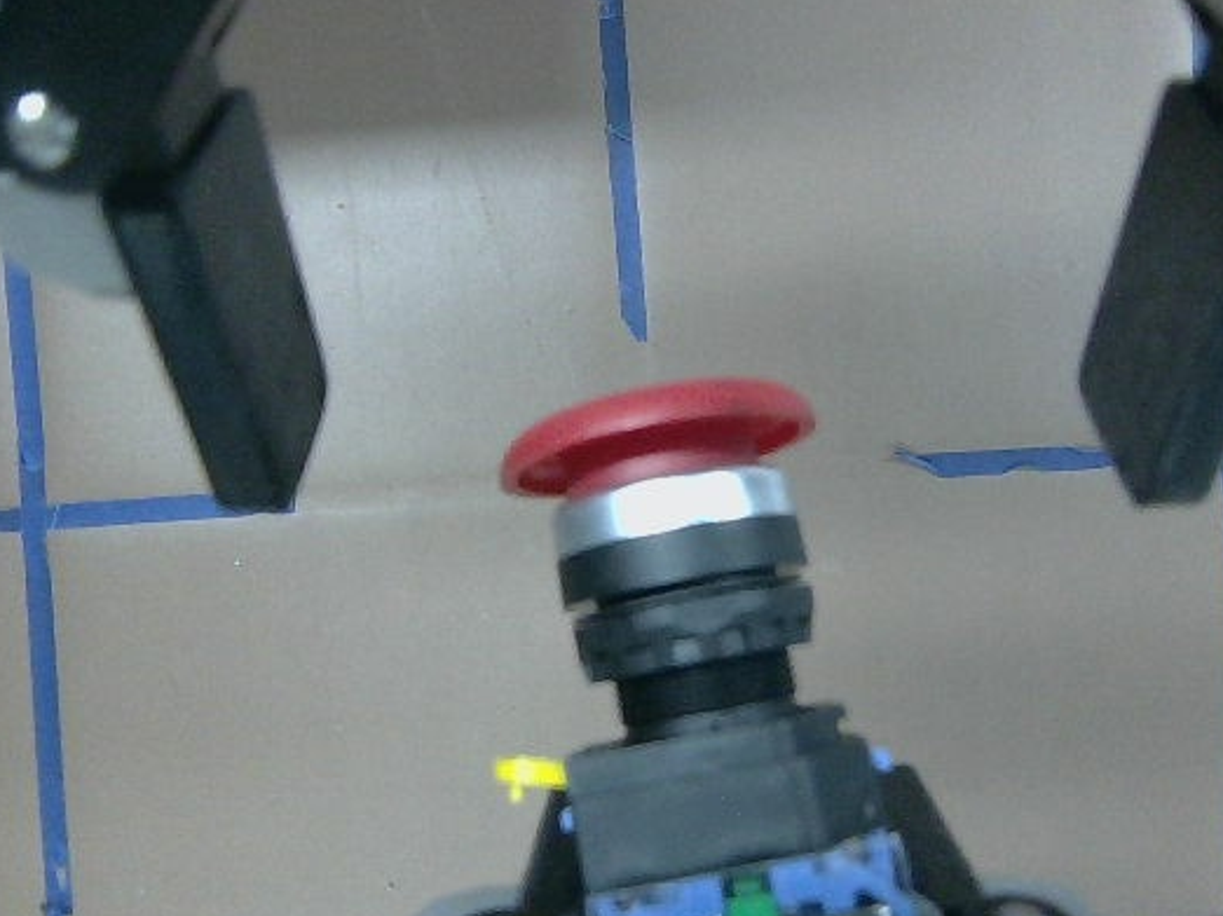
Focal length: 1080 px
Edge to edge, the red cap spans 0.4 in.
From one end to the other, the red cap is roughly 1.4 in.
